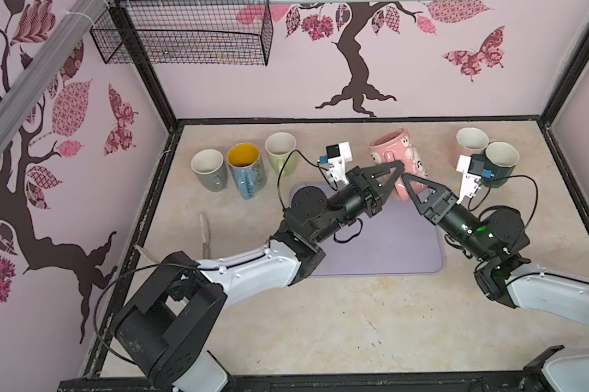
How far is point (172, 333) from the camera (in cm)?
44.6
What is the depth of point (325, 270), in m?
0.93
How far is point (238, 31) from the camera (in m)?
0.81
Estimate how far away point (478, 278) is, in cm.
67.6
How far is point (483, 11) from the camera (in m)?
1.01
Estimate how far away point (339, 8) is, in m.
1.00
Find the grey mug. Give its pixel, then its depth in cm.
(208, 164), 102.8 cm
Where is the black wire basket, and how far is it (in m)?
(195, 22), 0.969 m
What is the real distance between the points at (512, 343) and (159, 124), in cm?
112.0
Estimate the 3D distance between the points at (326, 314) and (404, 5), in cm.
76.5
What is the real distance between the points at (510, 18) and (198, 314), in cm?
100.0
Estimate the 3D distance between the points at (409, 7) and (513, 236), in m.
0.64
